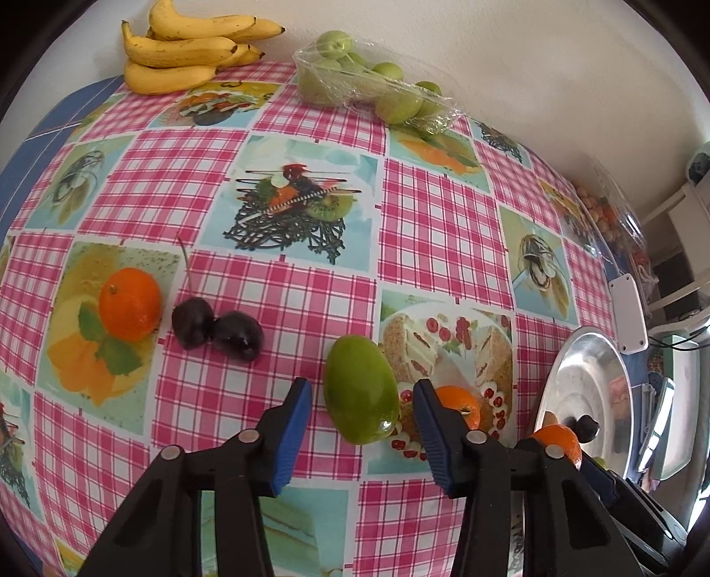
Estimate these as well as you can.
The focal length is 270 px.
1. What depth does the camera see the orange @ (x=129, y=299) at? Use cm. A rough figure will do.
~10cm
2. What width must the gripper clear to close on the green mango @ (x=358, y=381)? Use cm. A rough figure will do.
~3cm
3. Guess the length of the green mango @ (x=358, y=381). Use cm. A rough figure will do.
~5cm
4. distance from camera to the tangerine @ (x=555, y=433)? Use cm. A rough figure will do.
~10cm
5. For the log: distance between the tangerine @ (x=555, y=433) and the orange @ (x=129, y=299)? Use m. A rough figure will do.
~0.22m
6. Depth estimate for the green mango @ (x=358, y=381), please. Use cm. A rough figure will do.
~12cm
